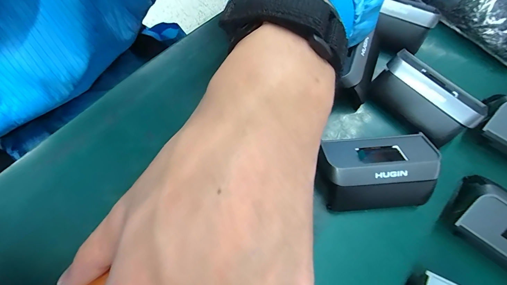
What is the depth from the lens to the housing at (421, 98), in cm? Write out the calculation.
Edges: (386, 63), (473, 128)
Actual span across the line of sight ≈ 8.1 cm
Apparent span = √((473 - 386)² + (128 - 63)²) = 109 px
Focal length ≈ 250 px
Distance from the camera = focal length × actual span / apparent span = 250 × 8.1 / 109 = 18.6 cm
